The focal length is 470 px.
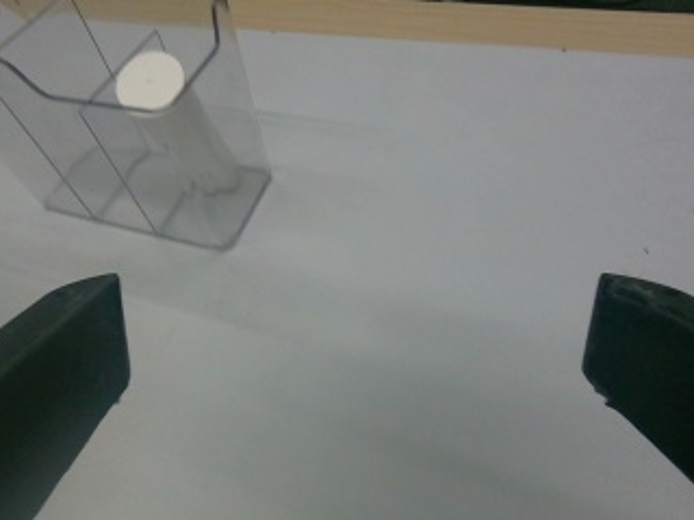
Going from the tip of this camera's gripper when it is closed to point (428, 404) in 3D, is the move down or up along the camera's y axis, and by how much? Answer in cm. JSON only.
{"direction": "down", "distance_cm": 4.8}

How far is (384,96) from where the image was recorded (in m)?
0.291

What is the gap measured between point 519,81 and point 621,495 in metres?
0.224

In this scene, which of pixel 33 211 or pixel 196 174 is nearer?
pixel 196 174

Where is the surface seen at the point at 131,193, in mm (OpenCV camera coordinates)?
(-101, -31, 213)

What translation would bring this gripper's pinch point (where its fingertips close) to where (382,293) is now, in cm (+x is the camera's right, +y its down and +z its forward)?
(1.6, 0.8, 9.7)

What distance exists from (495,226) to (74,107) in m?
0.187

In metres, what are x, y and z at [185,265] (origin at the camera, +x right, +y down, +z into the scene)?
(-0.080, 0.003, 0.227)

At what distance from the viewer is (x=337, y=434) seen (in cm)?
17.6

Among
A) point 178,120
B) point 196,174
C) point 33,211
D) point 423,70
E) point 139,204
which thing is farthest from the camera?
point 423,70

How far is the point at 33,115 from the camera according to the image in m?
0.185

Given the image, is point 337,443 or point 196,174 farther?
point 196,174

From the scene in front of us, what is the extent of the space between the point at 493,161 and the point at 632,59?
0.120m

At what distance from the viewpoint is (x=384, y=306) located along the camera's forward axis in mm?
206

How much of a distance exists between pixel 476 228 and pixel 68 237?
21.2 cm

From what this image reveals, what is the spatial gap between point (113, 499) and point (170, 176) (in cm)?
12.6

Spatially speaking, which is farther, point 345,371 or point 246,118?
point 246,118

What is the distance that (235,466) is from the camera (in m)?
0.171

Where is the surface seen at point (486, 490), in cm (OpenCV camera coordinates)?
(4.7, 7.8, 16.3)

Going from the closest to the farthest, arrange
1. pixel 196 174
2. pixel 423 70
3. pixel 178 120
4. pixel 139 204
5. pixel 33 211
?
pixel 178 120 < pixel 196 174 < pixel 139 204 < pixel 33 211 < pixel 423 70

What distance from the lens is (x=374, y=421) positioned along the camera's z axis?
178 mm

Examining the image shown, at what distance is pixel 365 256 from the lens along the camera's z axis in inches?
8.75

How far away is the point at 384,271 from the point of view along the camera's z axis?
0.711 feet

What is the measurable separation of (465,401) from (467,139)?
0.480 feet

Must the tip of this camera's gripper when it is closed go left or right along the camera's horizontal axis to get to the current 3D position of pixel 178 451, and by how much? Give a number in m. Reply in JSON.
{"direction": "left", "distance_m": 0.064}

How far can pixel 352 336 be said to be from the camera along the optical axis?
0.199 m

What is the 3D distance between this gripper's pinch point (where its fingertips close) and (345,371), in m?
0.086
